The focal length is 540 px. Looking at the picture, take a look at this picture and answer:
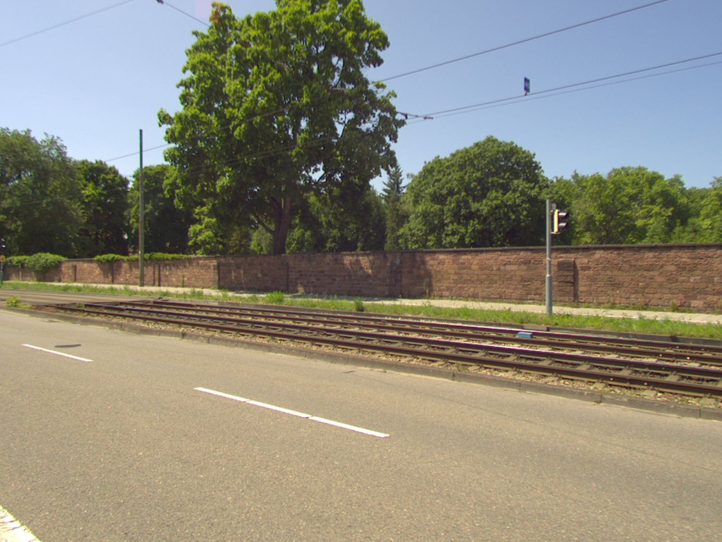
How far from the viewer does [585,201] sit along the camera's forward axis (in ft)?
250

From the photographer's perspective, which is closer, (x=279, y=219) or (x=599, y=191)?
(x=279, y=219)

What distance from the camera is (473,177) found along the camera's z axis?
62.3 m

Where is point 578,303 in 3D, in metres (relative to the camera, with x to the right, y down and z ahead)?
(7.52, 1.08, 19.09)

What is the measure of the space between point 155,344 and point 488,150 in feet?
188

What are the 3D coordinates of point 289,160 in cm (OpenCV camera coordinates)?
(-329, -491, 2441)

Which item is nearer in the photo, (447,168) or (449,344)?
(449,344)

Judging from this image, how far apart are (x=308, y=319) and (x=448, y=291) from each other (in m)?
6.91

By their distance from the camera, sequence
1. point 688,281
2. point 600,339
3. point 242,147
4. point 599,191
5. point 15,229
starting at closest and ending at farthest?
point 600,339
point 688,281
point 242,147
point 15,229
point 599,191

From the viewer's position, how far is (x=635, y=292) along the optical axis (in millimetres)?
18032

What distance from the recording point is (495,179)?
62.9 metres

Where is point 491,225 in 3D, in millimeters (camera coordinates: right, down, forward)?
(14572, -4981, 60909)

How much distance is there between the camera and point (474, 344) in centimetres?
1249

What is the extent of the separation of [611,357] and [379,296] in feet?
47.6

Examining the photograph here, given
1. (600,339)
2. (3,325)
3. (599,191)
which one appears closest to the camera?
(600,339)

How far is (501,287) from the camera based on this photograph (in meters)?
20.9

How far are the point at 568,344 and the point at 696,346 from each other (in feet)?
8.22

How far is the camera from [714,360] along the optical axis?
31.6ft

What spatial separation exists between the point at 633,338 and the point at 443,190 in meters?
53.0

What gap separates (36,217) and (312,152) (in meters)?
43.0

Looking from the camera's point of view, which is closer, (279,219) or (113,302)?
(113,302)

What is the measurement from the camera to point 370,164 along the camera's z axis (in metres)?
24.9

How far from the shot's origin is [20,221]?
2365 inches
